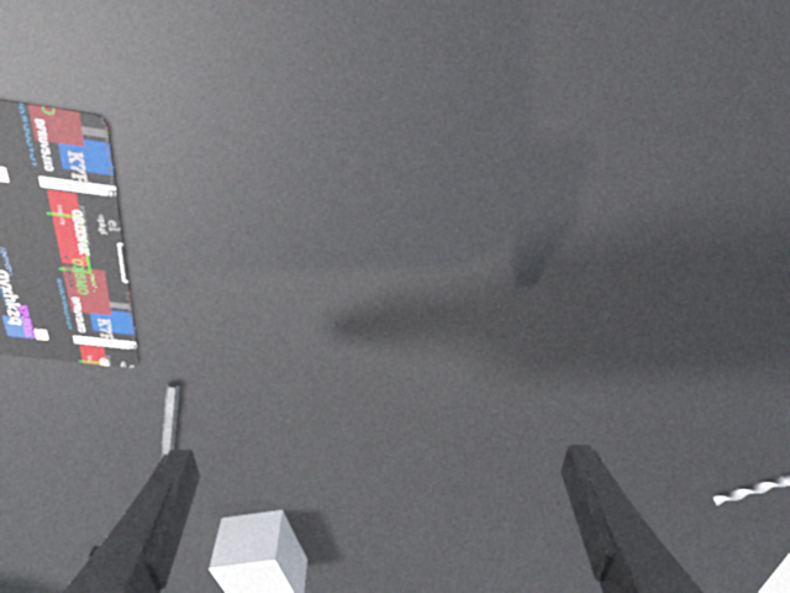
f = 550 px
Operator: how far till the fingertips are even with the driver bit at (170,416)
Measure in cm. Format: JSON
Robot: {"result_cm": 5}
Operator: lateral delta fingertips to the card at (62,240)
Measure in cm. Format: JSON Count right as positive.
Robot: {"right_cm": -9}
Operator: Which side of the fingers is the block at (258,555) on, and how far over, in cm? Format: JSON Count right as positive.
Robot: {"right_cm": -5}
Operator: How far does the arm still need to advance before the fingertips are even with the block at (258,555), in cm? Format: JSON
Robot: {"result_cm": 3}
Operator: Does the extended centerline of the gripper come within 4.2 cm of the driver bit at (170,416)? Format: JSON
Robot: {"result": false}
Operator: What's the distance between the gripper's fingertips and the drill bit at (753,489), in cm? Format: JSON
Robot: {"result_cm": 19}
